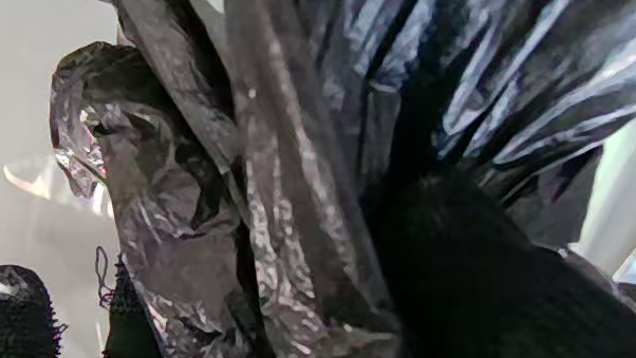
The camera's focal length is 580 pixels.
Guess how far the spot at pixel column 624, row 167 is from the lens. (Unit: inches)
47.8 inches
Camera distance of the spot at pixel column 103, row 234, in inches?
22.2 inches
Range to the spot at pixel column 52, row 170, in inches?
20.4 inches
